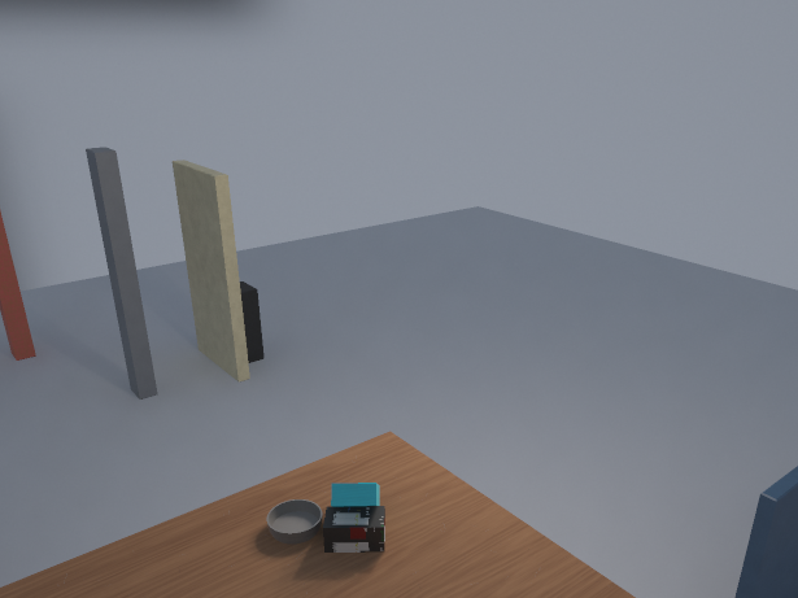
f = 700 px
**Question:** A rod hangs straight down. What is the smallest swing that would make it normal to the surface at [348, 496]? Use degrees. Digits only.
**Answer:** 53

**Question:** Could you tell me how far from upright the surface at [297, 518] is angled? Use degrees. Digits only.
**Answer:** 89

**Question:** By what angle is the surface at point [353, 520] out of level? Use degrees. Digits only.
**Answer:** 1

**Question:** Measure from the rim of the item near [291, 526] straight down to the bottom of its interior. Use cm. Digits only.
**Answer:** 1.9

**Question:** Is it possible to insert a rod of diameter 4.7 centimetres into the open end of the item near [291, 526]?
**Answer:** Yes.

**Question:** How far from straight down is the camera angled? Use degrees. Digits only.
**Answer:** 70

